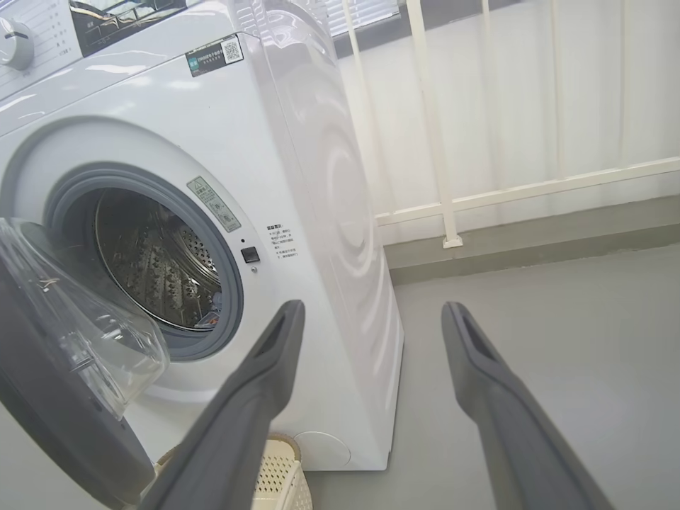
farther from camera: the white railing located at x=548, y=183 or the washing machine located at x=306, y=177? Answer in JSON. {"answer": "white railing"}
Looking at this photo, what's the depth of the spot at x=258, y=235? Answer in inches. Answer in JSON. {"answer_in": 20.2}
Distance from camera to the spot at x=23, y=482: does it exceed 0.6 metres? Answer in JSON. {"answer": true}
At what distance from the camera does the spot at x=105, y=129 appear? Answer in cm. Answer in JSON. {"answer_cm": 50.1}
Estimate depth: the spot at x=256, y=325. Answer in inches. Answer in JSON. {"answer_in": 23.0}
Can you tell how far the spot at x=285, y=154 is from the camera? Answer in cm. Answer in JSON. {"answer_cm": 46.3}
